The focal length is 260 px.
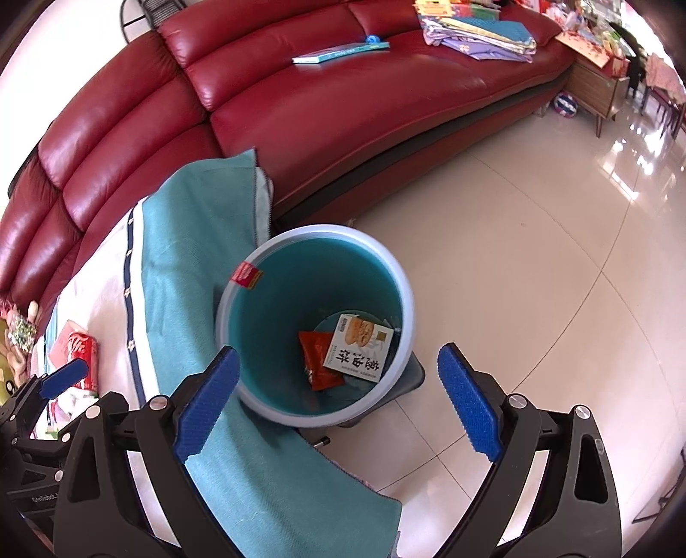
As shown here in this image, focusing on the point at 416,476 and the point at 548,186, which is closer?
the point at 416,476

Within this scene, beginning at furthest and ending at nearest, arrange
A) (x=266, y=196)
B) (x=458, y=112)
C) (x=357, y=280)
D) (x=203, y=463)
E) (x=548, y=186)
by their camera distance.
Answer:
1. (x=548, y=186)
2. (x=458, y=112)
3. (x=266, y=196)
4. (x=357, y=280)
5. (x=203, y=463)

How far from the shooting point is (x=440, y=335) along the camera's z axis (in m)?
0.634

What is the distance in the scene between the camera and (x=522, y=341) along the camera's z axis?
56.5 cm

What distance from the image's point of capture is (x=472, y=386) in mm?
79

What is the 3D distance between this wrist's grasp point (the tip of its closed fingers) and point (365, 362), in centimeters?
30.4

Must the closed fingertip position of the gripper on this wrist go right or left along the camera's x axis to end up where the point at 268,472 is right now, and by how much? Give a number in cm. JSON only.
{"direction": "left", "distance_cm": 6.1}

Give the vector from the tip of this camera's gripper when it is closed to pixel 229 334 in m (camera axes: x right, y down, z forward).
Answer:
(-0.134, 0.033, 0.165)

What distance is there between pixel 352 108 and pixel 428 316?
542mm

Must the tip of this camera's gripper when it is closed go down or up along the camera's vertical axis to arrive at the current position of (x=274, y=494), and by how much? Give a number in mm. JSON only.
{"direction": "down", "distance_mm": 143}

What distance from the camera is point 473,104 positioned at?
54.5 centimetres

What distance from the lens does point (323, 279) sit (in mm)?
418

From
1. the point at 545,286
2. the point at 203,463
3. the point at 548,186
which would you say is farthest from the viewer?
the point at 548,186

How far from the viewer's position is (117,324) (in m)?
0.277

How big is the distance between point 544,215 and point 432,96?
570 millimetres

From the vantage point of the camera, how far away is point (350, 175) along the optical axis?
566 mm

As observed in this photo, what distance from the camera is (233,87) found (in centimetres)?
69.5

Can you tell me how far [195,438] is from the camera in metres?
0.066

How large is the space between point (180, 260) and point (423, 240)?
661 millimetres

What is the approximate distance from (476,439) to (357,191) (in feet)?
2.007

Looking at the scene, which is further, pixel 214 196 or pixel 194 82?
pixel 194 82

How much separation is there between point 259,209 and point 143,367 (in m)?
0.333

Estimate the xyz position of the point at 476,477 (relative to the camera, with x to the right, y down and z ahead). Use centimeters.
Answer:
(34.3, 49.9, 44.6)

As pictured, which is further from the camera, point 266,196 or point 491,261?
point 491,261

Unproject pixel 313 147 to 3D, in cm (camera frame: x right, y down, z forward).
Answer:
(-5.2, -25.7, 47.5)

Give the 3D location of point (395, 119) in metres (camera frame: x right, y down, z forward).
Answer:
(0.125, -0.346, 0.498)

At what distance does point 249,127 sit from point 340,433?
2.592 ft
